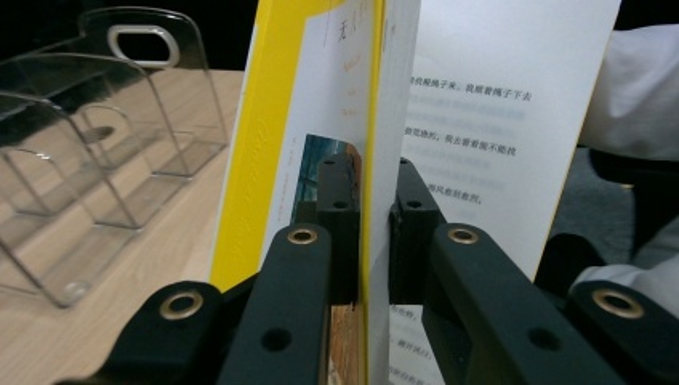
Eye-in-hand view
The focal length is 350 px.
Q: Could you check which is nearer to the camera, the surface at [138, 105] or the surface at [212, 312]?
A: the surface at [212, 312]
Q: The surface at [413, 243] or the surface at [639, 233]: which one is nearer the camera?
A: the surface at [413, 243]
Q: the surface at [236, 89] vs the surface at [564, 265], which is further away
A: the surface at [236, 89]
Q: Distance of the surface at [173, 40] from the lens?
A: 352 mm
